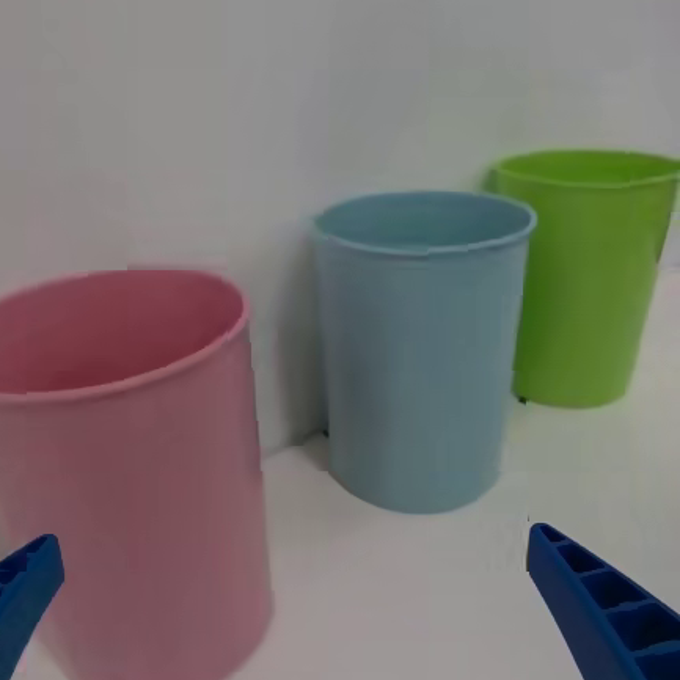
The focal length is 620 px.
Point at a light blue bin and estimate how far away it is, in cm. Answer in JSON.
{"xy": [421, 357], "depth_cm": 42.9}
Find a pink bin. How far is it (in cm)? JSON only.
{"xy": [123, 497], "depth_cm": 29.0}
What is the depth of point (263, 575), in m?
0.392
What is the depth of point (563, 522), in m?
0.478
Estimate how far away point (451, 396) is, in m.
0.446
